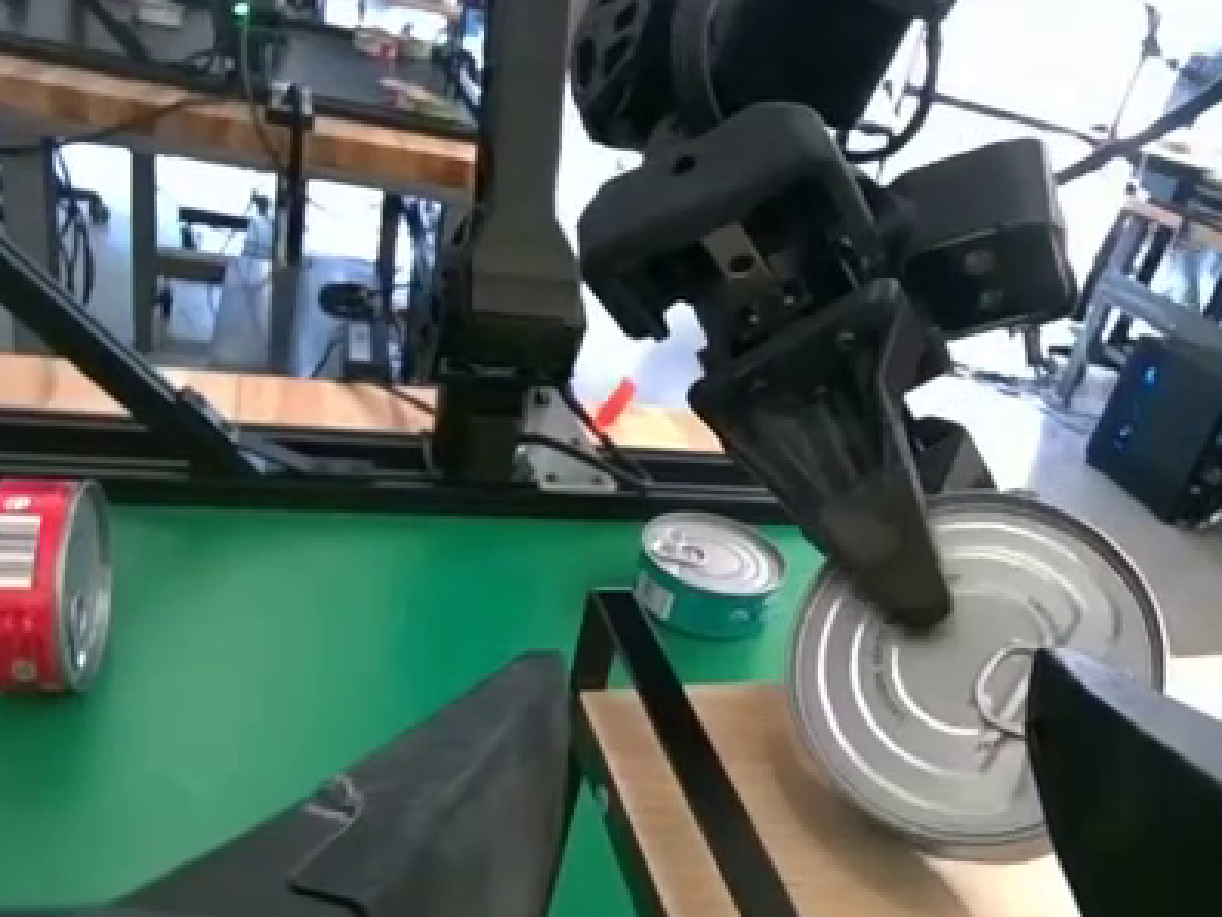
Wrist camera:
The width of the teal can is 80mm.
